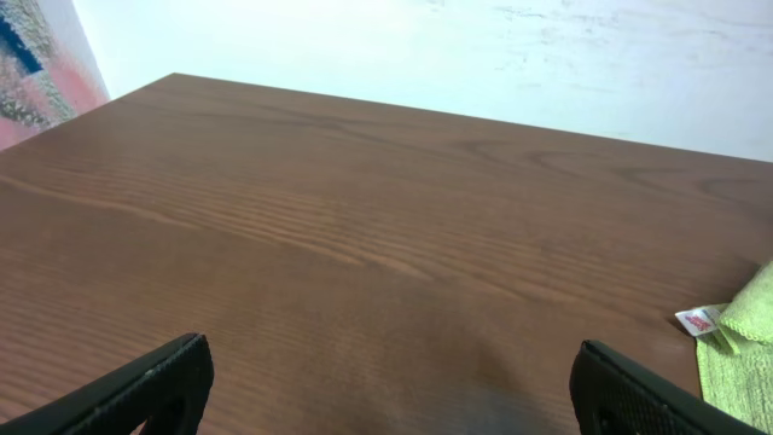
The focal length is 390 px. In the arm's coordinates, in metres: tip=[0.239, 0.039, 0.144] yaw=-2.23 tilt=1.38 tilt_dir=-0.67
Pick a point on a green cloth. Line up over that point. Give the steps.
Green cloth: at (737, 348)
Going straight down, the gripper lands: below the picture
Offset right in the picture ≈ 0.265 m
Offset up in the picture ≈ 0.114 m
Picture right, in the arm's axes = (cos(yaw), sin(yaw)) = (cos(-2.23), sin(-2.23)) = (-0.612, -0.790)
Picture up, in the arm's axes = (-sin(yaw), cos(yaw)) = (0.790, -0.612)
Move = offset right × picture right + offset up × picture up = 0.265 × (-0.612, -0.790) + 0.114 × (0.790, -0.612) = (-0.072, -0.279) m
Target = tip + move = (0.239, 0.039) + (-0.072, -0.279) = (0.167, -0.240) m
Length of the move = √((-0.072)² + (-0.279)²) = 0.288 m
Lined up to begin with (within 0.02 m)? 0.288 ≥ 0.02, so no
